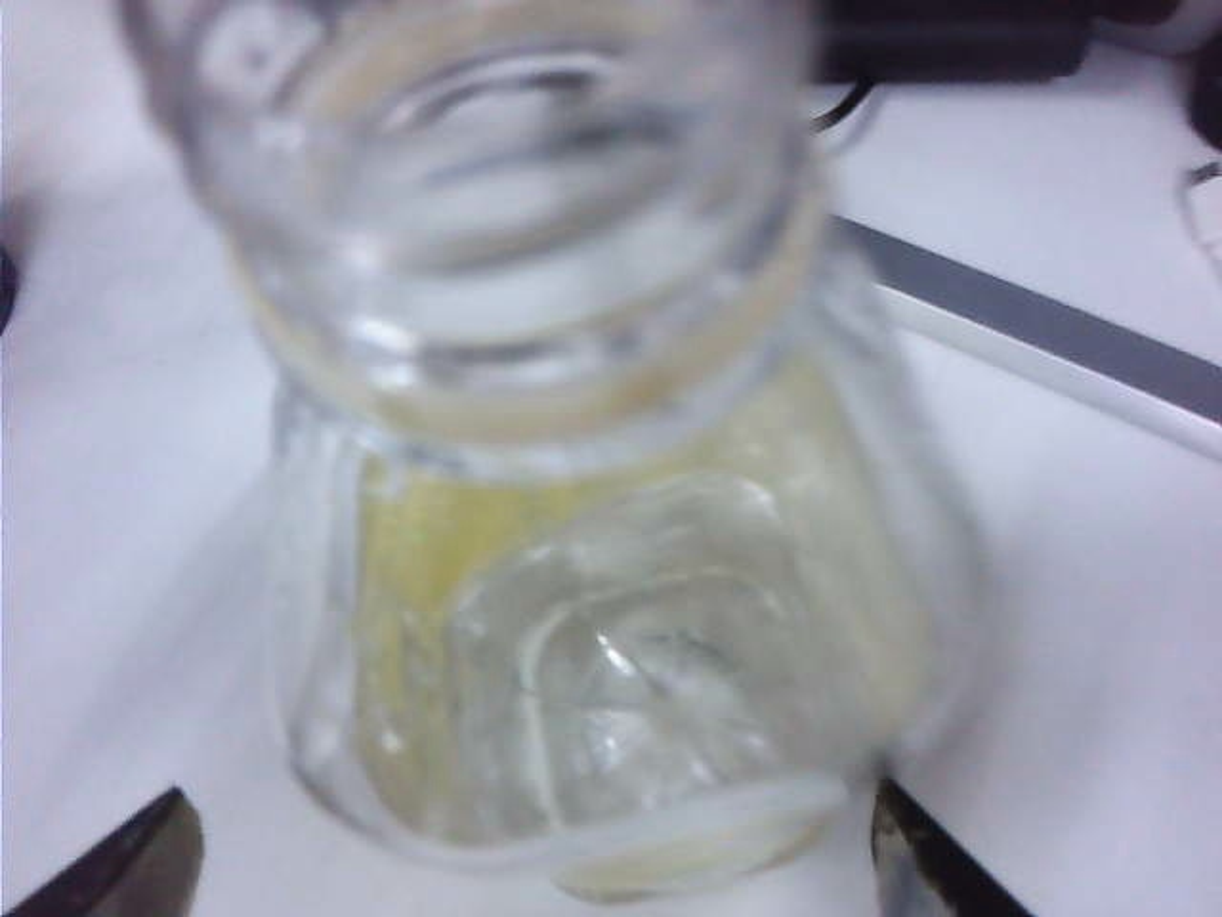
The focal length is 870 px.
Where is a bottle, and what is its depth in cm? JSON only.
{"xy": [573, 497], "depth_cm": 20.7}
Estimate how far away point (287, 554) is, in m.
0.211
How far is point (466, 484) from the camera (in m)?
0.210
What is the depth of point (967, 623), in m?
0.191
